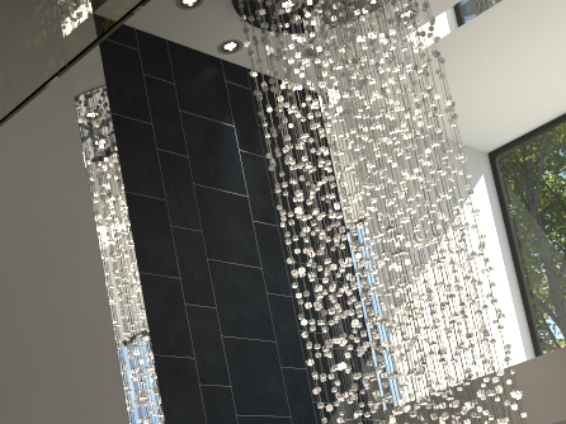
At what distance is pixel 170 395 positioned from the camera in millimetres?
6866

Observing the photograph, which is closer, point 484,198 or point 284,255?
point 284,255

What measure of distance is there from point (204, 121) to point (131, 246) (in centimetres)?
143

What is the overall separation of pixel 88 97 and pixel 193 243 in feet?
3.82

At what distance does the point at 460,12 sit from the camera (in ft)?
29.0

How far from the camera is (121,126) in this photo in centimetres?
754

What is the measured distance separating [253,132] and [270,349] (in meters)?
1.76

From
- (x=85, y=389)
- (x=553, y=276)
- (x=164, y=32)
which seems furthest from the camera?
(x=553, y=276)

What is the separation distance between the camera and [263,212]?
8.33 meters

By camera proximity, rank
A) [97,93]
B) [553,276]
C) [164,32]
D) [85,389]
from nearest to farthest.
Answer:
[85,389] → [97,93] → [164,32] → [553,276]

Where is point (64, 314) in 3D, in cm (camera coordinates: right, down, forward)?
(-130, 59, 649)

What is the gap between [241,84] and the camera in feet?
28.7

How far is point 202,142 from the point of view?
811 cm

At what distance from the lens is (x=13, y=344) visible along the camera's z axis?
6123 millimetres

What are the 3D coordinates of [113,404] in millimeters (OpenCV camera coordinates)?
(-1016, 1133, 6484)

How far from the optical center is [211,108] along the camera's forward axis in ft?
27.4

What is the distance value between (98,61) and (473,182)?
4.57m

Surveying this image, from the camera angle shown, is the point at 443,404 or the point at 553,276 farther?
the point at 553,276

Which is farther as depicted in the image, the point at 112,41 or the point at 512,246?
the point at 512,246

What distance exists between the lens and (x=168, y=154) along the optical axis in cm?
779

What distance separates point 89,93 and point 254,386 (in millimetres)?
2212

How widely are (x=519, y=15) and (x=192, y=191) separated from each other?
3.01 metres

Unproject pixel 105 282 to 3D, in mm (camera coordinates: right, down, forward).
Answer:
(-1101, 428, 6856)
